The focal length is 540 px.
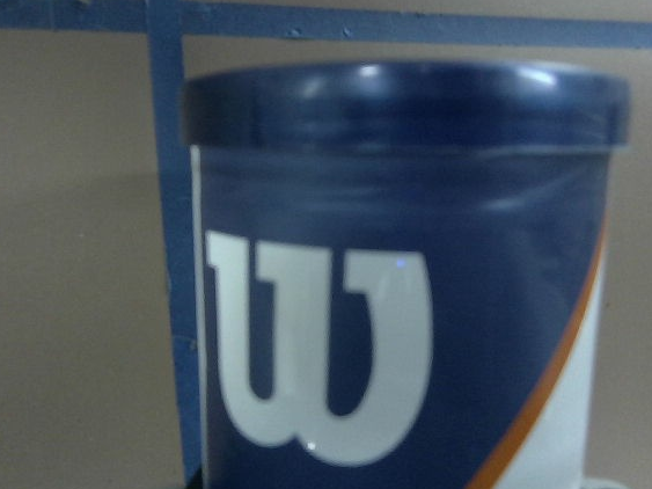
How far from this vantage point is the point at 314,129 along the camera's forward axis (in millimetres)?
196

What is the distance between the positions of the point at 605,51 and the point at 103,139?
0.602 ft

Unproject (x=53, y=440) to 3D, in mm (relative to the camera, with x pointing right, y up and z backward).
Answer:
(-86, -62, -170)

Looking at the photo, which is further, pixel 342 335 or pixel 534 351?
pixel 534 351

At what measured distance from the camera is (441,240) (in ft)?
0.592

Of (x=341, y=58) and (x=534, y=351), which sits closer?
(x=341, y=58)

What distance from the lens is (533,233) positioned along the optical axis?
205mm

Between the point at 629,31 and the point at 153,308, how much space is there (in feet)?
0.667

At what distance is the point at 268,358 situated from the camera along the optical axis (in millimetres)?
177

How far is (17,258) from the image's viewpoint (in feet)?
0.534

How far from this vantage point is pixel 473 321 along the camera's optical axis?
0.595ft

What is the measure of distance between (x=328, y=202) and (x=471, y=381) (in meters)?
0.076

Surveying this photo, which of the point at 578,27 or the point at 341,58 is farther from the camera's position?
the point at 578,27

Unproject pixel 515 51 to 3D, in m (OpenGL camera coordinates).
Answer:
(0.069, 0.070, -0.195)

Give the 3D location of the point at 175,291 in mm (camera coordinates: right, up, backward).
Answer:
(-49, -15, -175)

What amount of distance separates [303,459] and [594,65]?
177 millimetres

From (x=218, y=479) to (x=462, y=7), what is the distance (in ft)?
0.550

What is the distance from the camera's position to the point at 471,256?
18.4cm

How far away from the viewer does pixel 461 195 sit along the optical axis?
0.188 m

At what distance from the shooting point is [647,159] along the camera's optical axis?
0.216m

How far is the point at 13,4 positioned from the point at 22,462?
0.139 m
